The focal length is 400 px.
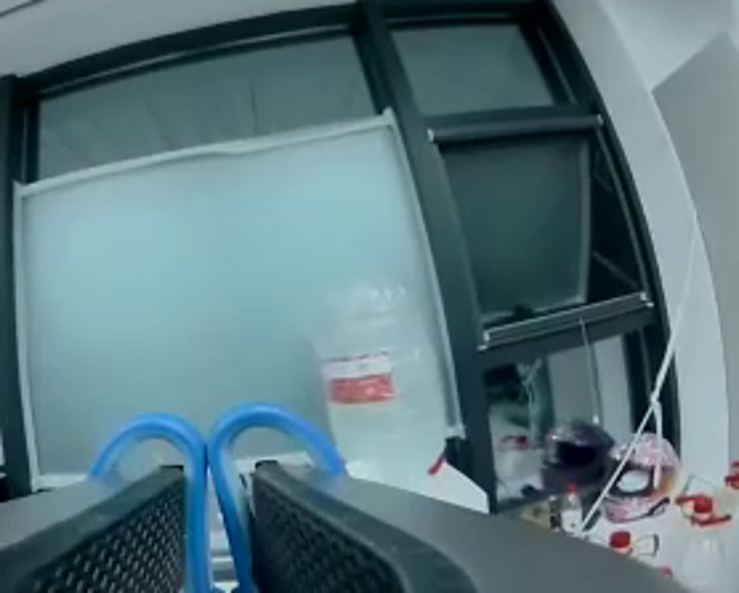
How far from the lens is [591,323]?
5.124ft

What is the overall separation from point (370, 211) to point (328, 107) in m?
0.514

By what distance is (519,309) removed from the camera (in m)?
1.779

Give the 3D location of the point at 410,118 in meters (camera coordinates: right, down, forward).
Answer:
(0.179, -0.661, 1.484)

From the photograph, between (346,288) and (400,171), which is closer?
(346,288)

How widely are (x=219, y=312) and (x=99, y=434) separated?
2.149 feet

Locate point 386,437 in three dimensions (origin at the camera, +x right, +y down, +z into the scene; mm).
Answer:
(43, 290, 841)

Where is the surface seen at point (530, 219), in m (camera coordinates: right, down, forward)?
(0.687, -0.313, 1.742)

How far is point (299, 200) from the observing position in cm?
147.1

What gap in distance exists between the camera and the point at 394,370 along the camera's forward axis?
2.797 feet

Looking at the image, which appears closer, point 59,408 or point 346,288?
point 346,288

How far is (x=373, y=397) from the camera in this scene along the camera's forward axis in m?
0.844

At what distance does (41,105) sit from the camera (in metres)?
1.322

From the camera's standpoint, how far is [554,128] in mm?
1633

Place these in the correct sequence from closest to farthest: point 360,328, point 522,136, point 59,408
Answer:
point 360,328, point 59,408, point 522,136

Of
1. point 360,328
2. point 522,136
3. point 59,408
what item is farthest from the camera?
point 522,136

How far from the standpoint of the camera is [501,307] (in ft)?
5.741

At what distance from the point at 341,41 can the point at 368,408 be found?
5.301ft

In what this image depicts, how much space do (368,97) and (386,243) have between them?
675 millimetres

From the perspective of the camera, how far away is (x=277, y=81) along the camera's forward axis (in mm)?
1583

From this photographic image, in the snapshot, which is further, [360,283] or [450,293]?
[450,293]

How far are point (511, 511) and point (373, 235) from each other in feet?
3.712

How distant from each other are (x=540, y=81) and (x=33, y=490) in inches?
112.58
